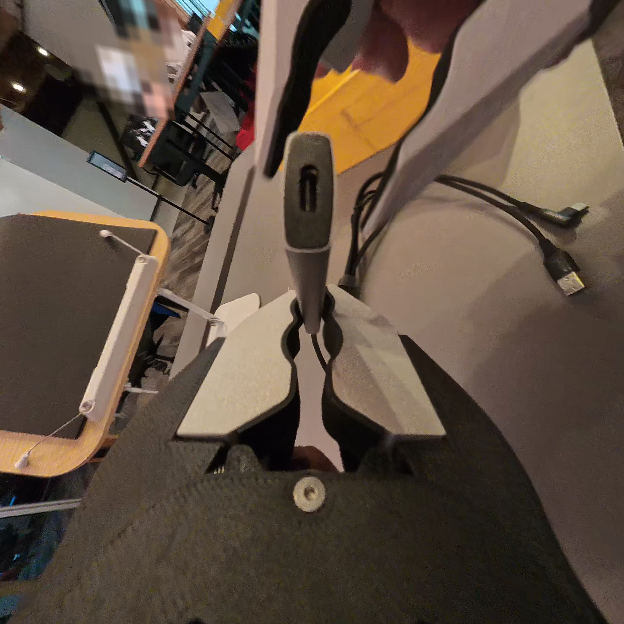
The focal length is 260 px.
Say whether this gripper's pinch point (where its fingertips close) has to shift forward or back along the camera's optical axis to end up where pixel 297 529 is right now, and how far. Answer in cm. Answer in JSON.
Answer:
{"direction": "back", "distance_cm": 9.8}

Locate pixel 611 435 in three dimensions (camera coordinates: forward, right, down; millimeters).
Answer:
(144, 165, 68)

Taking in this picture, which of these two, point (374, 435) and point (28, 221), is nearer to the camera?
point (374, 435)

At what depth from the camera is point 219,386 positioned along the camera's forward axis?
0.245 feet

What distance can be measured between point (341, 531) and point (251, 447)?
0.098 feet

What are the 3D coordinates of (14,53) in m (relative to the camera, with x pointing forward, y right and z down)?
(4.859, -5.516, -4.798)

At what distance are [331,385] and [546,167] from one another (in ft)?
0.859

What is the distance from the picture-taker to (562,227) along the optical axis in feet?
0.610

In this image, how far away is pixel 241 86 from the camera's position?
2785mm

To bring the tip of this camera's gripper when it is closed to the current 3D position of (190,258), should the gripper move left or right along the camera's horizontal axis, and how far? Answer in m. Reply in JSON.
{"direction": "left", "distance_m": 1.560}

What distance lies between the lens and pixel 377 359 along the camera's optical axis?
8.4cm

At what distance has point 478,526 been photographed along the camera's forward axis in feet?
0.147

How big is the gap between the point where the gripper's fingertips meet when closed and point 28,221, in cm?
50.6

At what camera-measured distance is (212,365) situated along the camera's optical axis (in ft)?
0.268

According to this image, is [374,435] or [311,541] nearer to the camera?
[311,541]

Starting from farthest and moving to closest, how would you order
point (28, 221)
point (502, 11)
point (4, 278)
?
1. point (28, 221)
2. point (4, 278)
3. point (502, 11)

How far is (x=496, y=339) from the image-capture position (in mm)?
195

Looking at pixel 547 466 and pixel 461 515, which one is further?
pixel 547 466

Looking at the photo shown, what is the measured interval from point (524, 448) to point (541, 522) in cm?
15.7

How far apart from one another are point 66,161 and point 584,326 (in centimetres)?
732.4

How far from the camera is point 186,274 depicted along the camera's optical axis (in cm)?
328.5

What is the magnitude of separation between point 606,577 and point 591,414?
0.254 feet

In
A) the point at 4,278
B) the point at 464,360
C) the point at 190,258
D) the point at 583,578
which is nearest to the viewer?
the point at 583,578

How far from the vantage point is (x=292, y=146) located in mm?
52

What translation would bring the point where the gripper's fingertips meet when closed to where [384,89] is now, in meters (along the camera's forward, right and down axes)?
(0.131, 0.076, -0.222)

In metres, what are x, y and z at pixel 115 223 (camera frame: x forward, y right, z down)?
(0.396, -0.296, -0.134)

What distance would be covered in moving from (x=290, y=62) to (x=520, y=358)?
21.2 centimetres
